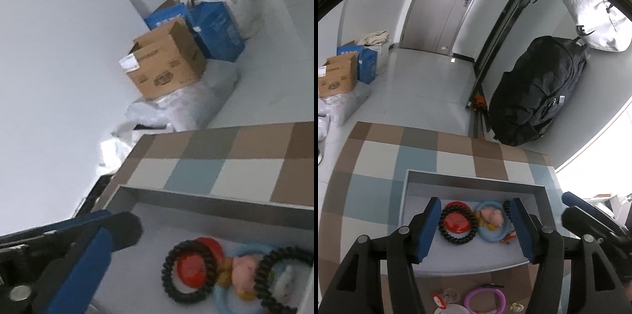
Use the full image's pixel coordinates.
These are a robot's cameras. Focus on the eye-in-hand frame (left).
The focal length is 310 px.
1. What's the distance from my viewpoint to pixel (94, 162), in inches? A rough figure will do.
About 47 in
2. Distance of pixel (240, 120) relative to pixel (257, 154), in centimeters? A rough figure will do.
About 79 cm
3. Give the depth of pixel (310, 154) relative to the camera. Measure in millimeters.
About 237 mm
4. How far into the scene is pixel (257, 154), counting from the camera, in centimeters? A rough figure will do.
About 28 cm
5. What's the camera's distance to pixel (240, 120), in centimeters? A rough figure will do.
About 103 cm
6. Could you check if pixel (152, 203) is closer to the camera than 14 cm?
Nope
